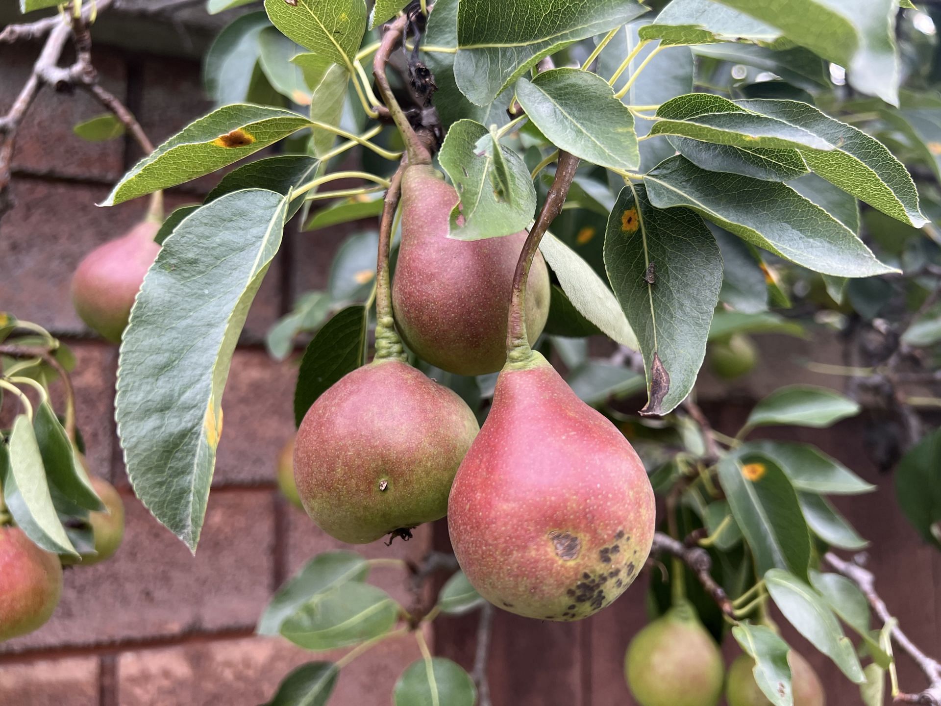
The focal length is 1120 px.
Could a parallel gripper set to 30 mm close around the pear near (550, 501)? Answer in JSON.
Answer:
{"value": false}
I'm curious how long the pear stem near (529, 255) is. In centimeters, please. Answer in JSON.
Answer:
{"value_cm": 5.8}
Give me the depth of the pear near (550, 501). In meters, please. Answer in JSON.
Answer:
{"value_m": 0.270}
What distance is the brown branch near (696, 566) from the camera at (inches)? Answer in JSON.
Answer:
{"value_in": 18.5}
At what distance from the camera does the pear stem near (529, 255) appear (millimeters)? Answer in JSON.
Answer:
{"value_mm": 290}
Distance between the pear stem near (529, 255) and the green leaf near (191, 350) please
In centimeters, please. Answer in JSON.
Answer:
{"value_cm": 8.9}
